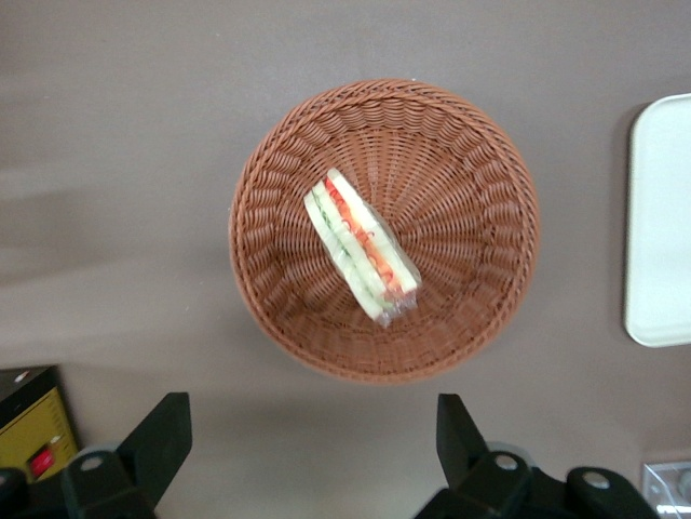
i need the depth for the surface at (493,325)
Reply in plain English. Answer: In camera coordinates, the surface at (493,325) has a depth of 41.5 centimeters.
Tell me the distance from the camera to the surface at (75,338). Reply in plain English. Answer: Along the camera's viewing axis, the surface at (75,338) is 48.2 centimeters out.
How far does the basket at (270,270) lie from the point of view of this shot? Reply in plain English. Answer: Relative to the camera, the basket at (270,270) sits at a depth of 43.4 centimeters.
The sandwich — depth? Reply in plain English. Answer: Judging by eye, the sandwich is 35.5 centimeters from the camera.
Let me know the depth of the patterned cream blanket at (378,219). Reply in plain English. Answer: I'd need a view that shows the patterned cream blanket, and this one doesn't.
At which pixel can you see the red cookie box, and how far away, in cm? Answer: The camera can't see the red cookie box from here.
